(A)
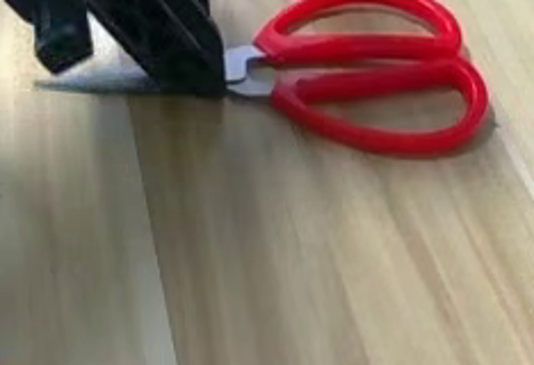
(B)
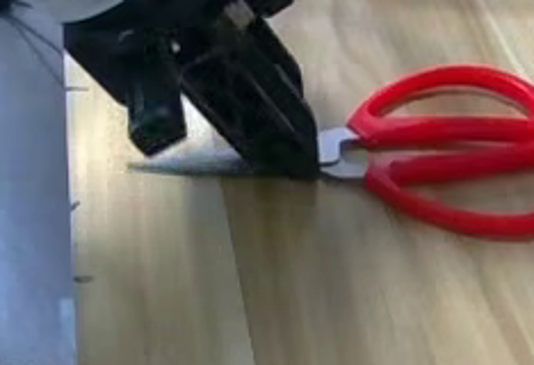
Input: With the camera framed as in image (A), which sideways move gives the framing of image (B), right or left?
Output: left
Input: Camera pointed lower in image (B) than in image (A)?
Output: no
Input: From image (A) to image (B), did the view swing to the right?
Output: no
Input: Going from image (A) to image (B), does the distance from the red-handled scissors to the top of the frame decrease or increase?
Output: increase
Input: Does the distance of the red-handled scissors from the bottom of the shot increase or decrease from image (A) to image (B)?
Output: decrease
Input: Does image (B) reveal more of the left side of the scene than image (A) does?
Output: yes
